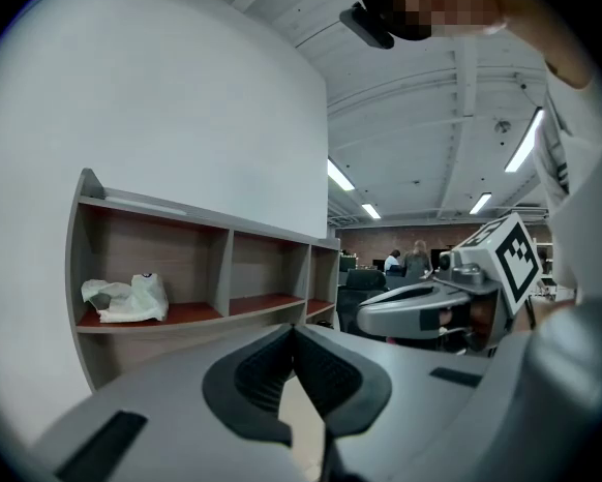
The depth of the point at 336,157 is 2.44 m.
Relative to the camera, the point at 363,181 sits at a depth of 3.11 m.
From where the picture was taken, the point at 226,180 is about 0.46 m away.
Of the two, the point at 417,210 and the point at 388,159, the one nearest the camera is the point at 388,159.
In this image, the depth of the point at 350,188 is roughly 2.59 m.
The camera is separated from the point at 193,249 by 0.38 m.
